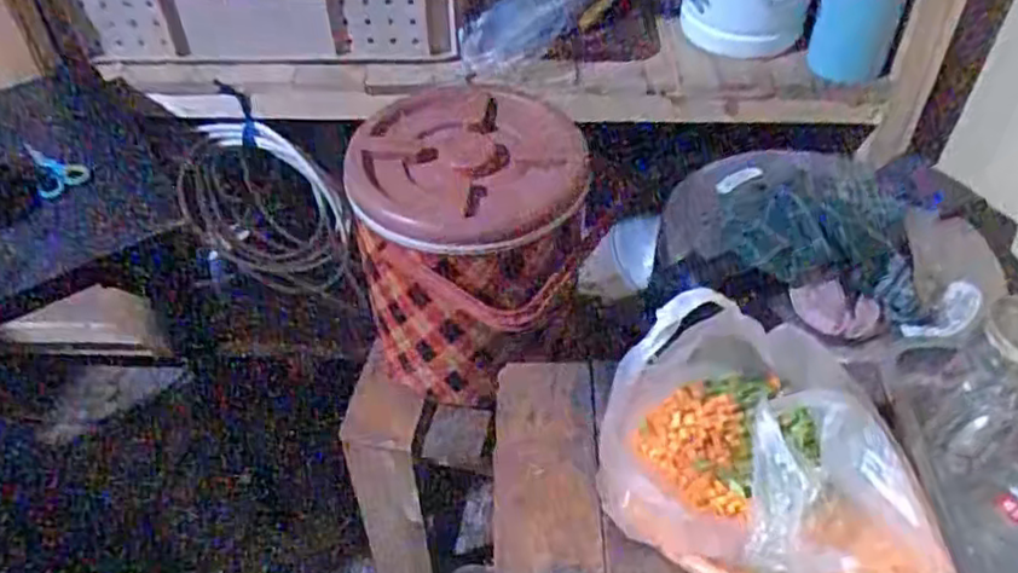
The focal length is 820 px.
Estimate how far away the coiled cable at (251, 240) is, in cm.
129.2
